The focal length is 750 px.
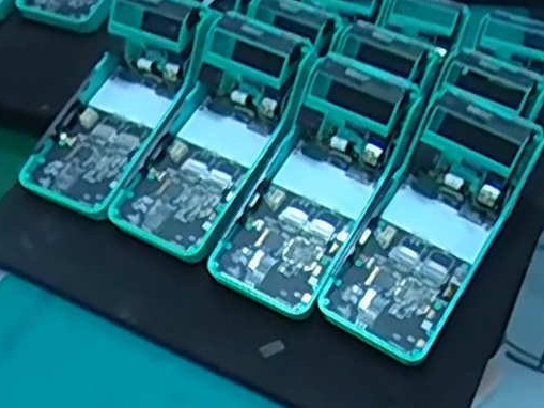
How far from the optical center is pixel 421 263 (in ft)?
1.570

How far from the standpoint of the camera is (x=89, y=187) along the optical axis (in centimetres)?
53.1

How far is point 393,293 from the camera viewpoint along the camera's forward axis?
18.45 inches

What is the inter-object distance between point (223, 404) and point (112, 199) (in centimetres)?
16.4

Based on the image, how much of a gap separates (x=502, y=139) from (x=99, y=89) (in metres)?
0.303

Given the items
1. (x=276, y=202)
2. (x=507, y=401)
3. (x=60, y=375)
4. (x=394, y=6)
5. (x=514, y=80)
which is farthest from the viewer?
(x=507, y=401)

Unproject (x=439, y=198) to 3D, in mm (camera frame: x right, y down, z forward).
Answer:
(115, -4, 511)

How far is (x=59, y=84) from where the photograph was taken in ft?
2.063

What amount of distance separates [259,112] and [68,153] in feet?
0.464

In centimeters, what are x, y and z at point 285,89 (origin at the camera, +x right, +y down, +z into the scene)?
(1.0, -8.0, 52.4)

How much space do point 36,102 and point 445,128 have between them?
33.9cm

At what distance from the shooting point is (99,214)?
1.689 ft

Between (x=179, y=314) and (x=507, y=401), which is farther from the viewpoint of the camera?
(x=507, y=401)

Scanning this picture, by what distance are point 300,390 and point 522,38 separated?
0.461 meters

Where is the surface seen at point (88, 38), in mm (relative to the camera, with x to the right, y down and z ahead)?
(-160, -143, 656)

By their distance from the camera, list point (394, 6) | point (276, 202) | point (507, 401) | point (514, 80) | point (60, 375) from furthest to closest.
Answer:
point (507, 401) > point (394, 6) > point (514, 80) > point (276, 202) > point (60, 375)

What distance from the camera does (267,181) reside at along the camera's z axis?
0.514 meters

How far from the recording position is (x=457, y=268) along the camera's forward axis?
0.478 meters

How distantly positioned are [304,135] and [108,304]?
0.179 meters

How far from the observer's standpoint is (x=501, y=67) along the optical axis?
57.3 cm

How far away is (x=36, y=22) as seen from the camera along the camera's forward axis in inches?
26.43

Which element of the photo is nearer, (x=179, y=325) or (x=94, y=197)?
(x=179, y=325)

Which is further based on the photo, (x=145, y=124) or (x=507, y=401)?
(x=507, y=401)
